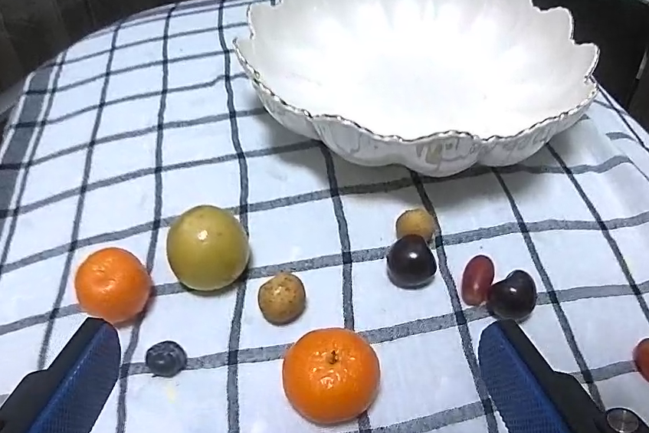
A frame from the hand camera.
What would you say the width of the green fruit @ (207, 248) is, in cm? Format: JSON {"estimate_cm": 4.7}
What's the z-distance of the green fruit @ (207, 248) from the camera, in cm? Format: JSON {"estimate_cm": 25.0}
